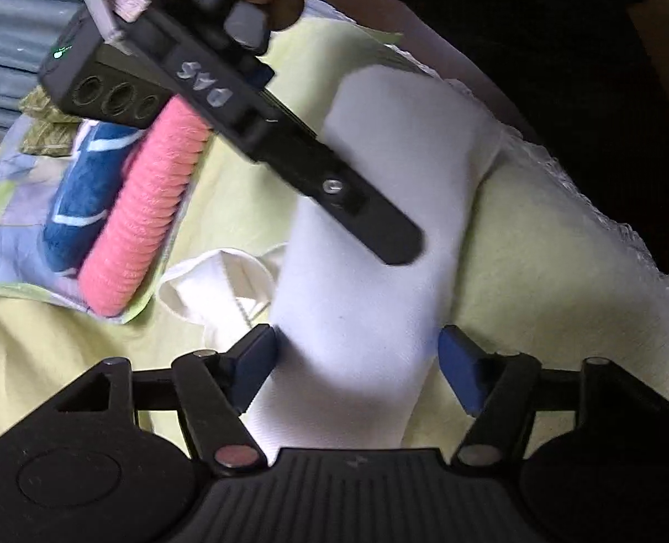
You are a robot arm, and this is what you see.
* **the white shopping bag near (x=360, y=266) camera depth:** 15.6 centimeters
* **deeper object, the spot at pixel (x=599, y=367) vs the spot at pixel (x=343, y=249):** the spot at pixel (x=343, y=249)
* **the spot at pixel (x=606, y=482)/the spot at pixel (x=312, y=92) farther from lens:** the spot at pixel (x=312, y=92)
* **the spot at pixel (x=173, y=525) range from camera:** 4.6 centimeters
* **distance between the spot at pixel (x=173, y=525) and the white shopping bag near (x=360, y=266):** 12.1 centimeters
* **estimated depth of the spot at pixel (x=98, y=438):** 6.1 centimeters
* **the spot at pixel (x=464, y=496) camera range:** 5.2 centimeters
